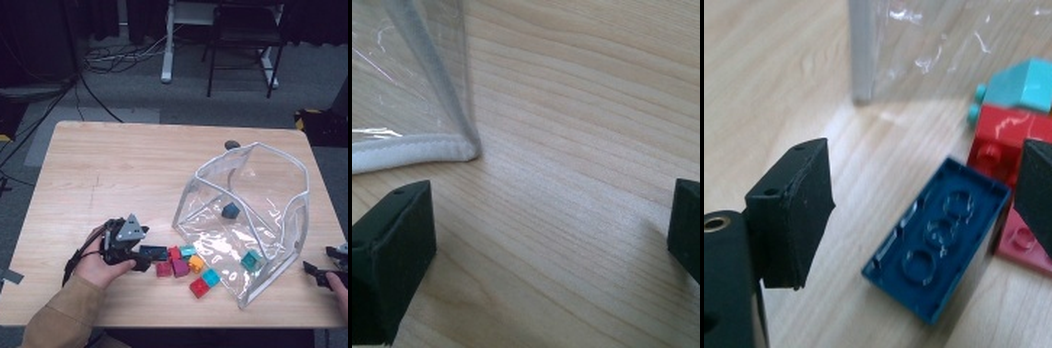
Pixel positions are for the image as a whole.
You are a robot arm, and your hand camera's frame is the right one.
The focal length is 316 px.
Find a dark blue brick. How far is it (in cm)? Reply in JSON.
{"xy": [935, 251], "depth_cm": 12.3}
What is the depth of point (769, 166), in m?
0.157
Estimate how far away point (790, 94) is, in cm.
18.3
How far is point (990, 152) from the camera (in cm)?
12.8
